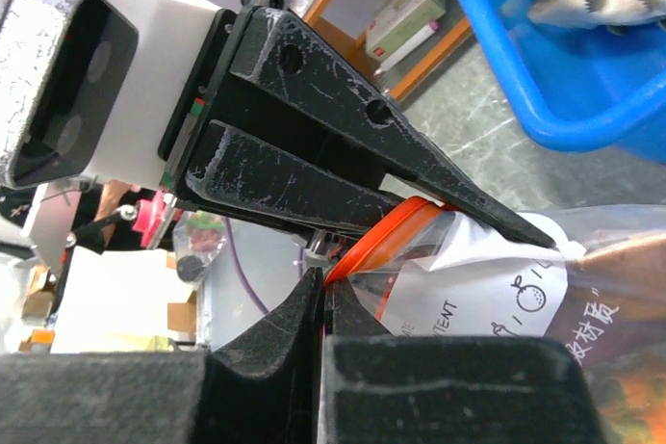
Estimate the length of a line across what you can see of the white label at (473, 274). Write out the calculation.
True size: about 5.4 cm
Endpoints: (398, 274), (566, 274)
Size in pixels = 566 - 398 = 168 px
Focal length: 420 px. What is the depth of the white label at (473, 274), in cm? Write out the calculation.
Depth = focal length * true size / size in pixels = 420 * 5.4 / 168 = 13.5 cm
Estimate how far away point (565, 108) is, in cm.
36.0
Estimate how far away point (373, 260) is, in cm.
13.4
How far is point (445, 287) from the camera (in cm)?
13.6
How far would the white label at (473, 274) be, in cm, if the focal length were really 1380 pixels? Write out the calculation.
Depth = focal length * true size / size in pixels = 1380 * 5.4 / 168 = 44.4 cm
